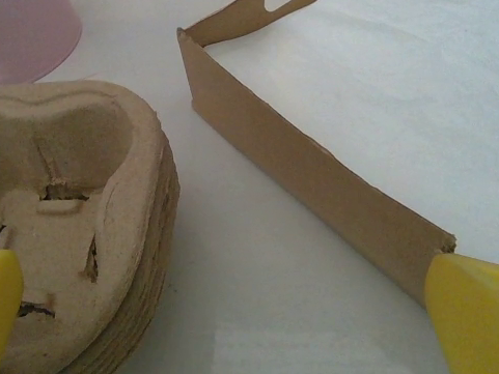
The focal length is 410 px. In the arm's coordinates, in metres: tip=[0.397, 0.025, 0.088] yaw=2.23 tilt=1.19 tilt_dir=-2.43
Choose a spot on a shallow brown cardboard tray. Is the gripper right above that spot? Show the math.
Shallow brown cardboard tray: pixel (302, 159)
Going straight down, the gripper lands at: (246, 350)
Error right in the picture ≈ 0.027 m
Error up in the picture ≈ 0.058 m
Picture right, in the arm's axes = (cos(yaw), sin(yaw)) = (cos(2.23), sin(2.23)) = (-0.612, 0.790)
Picture up, in the arm's axes = (-sin(yaw), cos(yaw)) = (-0.790, -0.612)
Move = error right × picture right + error up × picture up = 0.027 × (-0.612, 0.790) + 0.058 × (-0.790, -0.612) = (-0.062, -0.014) m
New position = tip + move = (0.397, 0.025) + (-0.062, -0.014) = (0.335, 0.011) m
Length of the move = √((-0.062)² + (-0.014)²) = 0.064 m
Lined up (within 0.02 m)? 0.064 ≥ 0.02, so no
